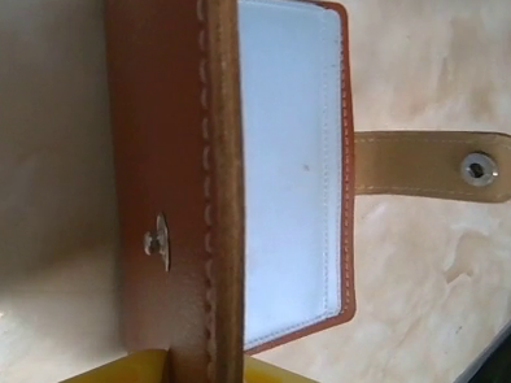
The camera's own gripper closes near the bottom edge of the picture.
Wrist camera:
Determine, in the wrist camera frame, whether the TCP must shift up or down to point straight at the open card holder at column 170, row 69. up
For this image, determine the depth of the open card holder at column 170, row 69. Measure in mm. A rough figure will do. 72
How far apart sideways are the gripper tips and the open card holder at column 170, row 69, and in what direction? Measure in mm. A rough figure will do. 4 left
